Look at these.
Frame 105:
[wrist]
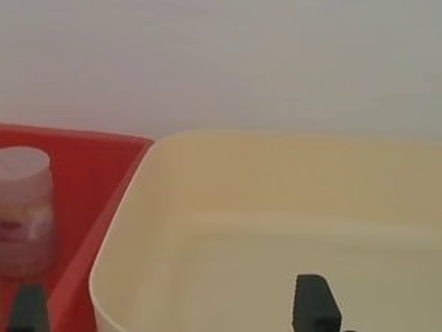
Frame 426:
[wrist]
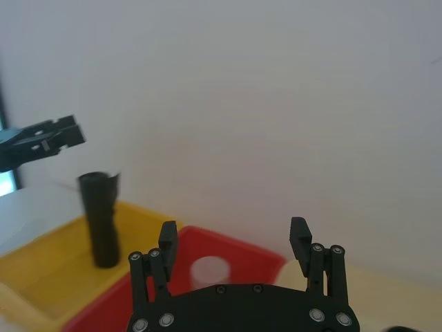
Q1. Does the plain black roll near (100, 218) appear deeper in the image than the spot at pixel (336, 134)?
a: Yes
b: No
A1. a

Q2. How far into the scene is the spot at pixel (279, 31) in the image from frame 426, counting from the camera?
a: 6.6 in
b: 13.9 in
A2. b

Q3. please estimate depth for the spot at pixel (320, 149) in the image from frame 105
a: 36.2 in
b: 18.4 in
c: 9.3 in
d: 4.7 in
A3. b

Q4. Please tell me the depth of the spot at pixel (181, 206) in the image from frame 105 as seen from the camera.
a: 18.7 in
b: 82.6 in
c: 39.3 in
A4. a

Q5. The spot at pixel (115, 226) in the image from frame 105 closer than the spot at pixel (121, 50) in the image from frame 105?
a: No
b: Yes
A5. b

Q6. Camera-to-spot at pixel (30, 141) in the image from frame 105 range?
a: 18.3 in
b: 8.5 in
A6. a

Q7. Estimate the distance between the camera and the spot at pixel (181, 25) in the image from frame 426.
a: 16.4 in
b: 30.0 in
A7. a

